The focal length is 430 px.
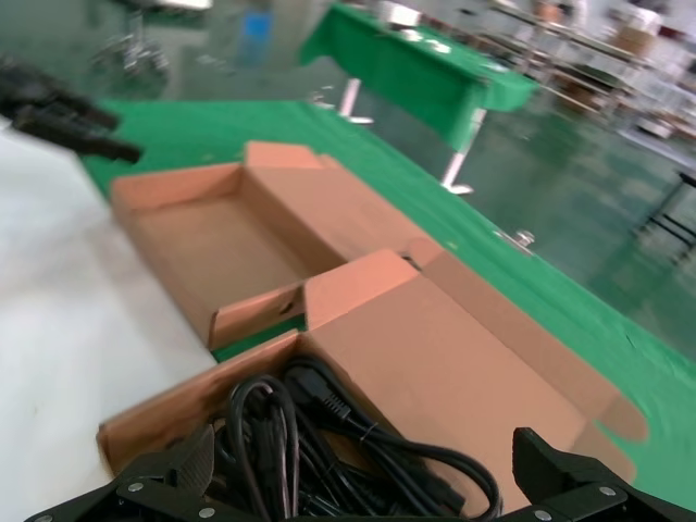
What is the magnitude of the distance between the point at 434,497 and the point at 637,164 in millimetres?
4451

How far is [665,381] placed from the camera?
22.33 inches

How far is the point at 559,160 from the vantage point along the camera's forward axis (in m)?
3.38

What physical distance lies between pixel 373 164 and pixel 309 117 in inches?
8.17

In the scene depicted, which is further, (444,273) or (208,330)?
(444,273)

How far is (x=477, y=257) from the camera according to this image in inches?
27.30

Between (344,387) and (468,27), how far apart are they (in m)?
6.61

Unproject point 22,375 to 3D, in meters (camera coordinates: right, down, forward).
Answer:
(-0.273, 0.093, 0.350)

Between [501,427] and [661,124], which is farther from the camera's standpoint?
[661,124]

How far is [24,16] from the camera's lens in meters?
3.17

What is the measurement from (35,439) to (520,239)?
0.74 metres

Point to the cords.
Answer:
(327, 446)

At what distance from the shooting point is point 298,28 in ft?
16.47

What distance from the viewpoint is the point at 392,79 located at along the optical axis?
2.20 m

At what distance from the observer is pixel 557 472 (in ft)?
0.38

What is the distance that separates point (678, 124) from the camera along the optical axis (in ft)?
13.99

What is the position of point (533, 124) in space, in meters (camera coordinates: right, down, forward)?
(1.718, -1.303, 3.970)

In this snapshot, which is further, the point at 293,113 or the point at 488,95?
the point at 488,95
